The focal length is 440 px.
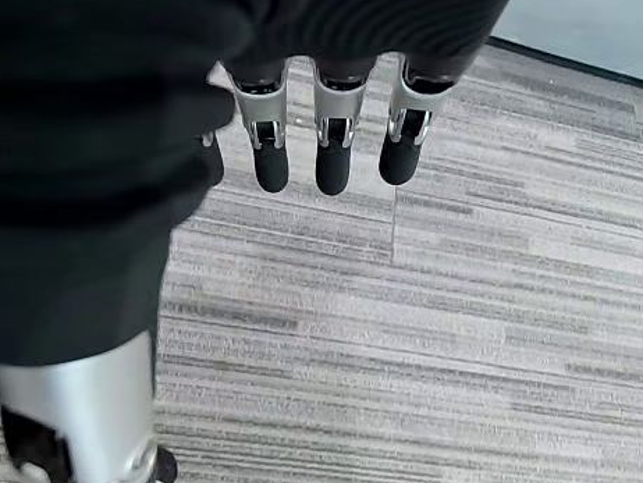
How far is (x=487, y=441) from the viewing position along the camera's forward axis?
1.847ft

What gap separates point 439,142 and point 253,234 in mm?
339

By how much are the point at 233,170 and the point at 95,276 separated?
0.59 m

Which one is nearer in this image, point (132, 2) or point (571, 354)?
point (132, 2)

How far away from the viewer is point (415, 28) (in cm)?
8.0

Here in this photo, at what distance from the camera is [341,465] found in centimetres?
51.4

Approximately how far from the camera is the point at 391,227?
2.145ft

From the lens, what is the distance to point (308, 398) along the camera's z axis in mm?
535

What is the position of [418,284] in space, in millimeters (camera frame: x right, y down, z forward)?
(137, 63, 628)

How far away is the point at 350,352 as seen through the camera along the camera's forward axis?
22.40 inches

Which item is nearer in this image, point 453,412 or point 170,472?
point 170,472

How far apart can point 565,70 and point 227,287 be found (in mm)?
723

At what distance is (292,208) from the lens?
0.63m

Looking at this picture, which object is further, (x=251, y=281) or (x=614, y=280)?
(x=614, y=280)

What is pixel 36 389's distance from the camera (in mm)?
60

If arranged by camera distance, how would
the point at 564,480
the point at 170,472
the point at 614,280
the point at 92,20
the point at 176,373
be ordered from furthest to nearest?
the point at 614,280
the point at 564,480
the point at 176,373
the point at 170,472
the point at 92,20

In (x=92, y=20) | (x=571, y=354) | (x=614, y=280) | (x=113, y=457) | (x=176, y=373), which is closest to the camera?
(x=92, y=20)

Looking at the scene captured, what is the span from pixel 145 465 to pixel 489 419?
0.58 metres

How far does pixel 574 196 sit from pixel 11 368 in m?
0.83

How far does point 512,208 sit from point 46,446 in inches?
28.94

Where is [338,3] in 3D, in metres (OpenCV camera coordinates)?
(0.002, -0.035, 0.070)

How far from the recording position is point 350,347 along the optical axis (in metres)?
0.57

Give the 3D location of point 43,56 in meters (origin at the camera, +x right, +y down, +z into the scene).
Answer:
(-0.028, -0.019, 0.046)
